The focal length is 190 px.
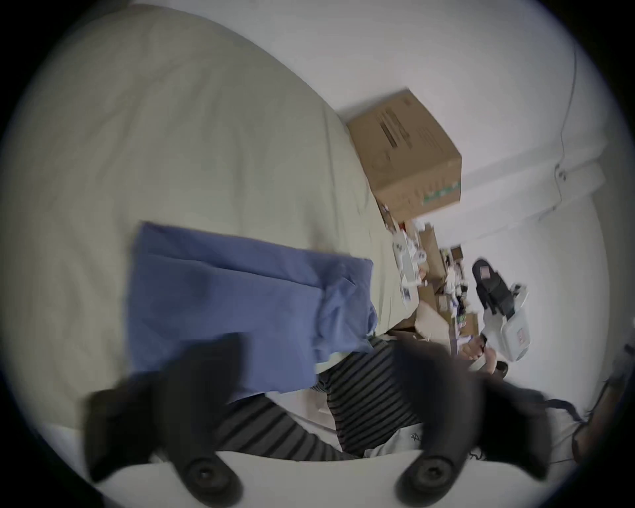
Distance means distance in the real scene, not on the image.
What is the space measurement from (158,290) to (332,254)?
1.012 feet

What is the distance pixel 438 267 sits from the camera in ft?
5.42

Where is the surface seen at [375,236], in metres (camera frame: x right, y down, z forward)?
(0.223, -0.070, 0.703)

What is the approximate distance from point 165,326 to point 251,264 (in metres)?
0.13

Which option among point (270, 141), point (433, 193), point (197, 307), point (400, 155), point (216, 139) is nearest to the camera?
point (197, 307)

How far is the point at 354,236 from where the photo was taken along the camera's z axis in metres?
0.53

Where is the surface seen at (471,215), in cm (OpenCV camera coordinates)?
(238.9, -62.0, 225.9)

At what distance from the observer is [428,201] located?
1.01m

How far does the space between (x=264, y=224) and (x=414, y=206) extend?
1.08 meters

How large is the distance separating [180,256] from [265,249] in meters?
0.11

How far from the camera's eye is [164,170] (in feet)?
0.53

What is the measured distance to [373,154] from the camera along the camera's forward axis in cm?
91.1

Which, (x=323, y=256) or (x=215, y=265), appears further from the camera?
(x=323, y=256)

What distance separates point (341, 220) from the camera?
49.5 cm

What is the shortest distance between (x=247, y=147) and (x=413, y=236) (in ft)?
4.84

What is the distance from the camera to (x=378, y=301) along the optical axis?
0.54 m

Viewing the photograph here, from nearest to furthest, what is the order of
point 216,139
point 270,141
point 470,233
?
point 216,139 → point 270,141 → point 470,233

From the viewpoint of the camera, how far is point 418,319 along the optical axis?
121.4 centimetres

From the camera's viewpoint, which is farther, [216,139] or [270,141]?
[270,141]

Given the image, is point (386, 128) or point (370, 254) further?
point (386, 128)

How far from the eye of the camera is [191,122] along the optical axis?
0.648 ft

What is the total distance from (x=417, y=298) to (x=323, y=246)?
3.325ft

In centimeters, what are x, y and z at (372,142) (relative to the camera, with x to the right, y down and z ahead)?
(31.3, -63.8, 92.0)
